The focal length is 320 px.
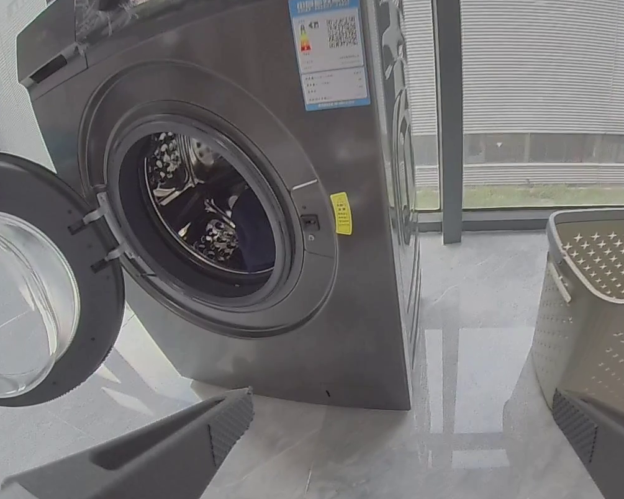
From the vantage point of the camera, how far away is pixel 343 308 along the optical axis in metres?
0.464

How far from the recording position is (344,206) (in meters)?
0.362

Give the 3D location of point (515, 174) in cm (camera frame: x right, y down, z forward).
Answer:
(69.4, -26.1, 94.8)

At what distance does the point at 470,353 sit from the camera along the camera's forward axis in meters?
0.681

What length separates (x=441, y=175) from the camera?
937mm

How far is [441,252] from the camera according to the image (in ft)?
3.360

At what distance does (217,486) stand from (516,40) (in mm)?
1340

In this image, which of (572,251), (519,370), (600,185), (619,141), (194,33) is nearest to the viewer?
(194,33)

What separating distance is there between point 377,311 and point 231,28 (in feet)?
1.279

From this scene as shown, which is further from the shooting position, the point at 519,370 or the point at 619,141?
the point at 619,141

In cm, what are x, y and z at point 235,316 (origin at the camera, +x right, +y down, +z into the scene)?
(-13.8, 11.8, 57.7)

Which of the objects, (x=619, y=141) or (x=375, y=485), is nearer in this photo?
(x=375, y=485)

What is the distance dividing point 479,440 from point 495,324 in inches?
12.58

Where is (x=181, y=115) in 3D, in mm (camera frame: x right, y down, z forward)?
(-164, -157, 372)

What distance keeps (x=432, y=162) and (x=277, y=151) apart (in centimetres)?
78.6

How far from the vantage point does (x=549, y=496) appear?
0.375m

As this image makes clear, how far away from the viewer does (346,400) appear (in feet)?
2.081

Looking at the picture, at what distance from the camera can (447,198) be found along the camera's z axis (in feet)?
3.168

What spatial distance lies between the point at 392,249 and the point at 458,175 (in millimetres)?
677

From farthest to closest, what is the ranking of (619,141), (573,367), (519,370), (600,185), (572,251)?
(600,185) > (619,141) > (519,370) > (572,251) > (573,367)

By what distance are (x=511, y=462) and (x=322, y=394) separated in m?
0.394

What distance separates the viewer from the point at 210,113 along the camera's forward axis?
36.1cm

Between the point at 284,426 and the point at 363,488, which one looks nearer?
the point at 363,488
